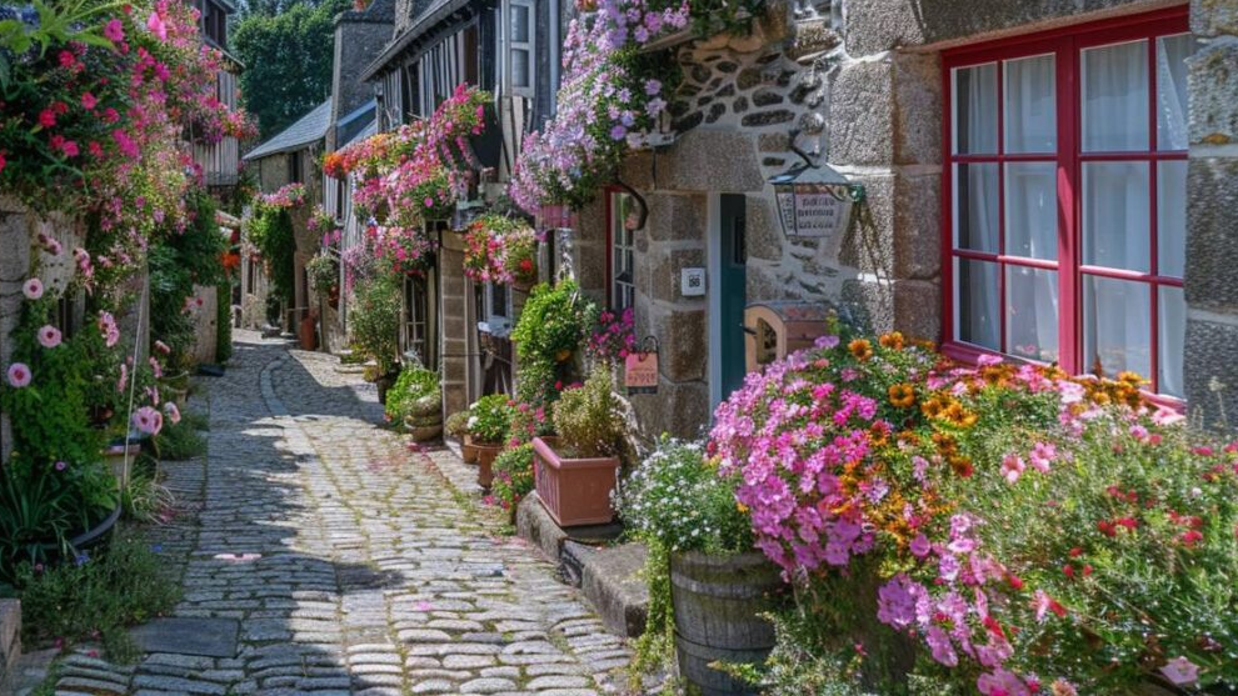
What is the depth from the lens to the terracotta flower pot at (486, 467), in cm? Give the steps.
Edges: (488, 443), (488, 492)
Actual size across the view ≈ 39.5 cm
Apparent size = 492 - 443 = 49 px
Focal length ≈ 1090 px
Depth = focal length * actual size / apparent size = 1090 * 39.5 / 49 = 878.7 cm
